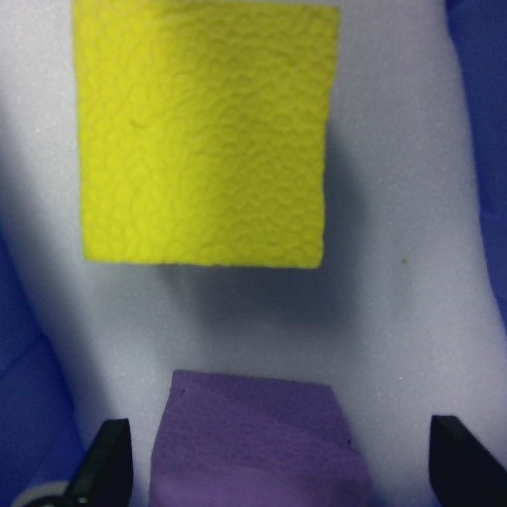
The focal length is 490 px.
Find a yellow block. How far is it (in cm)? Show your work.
Position in the image: (205, 138)
Edge pixels: (78, 128), (325, 136)
Apparent size = √((325 − 78)² + (136 − 128)²) = 247 px
Real size ≈ 5.8 cm
Distance from the camera = focal length × real size ÷ apparent size = 490 × 5.8 ÷ 247 = 11.5 cm
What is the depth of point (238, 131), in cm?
11.5
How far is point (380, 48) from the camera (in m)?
0.170
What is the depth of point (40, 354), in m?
0.185
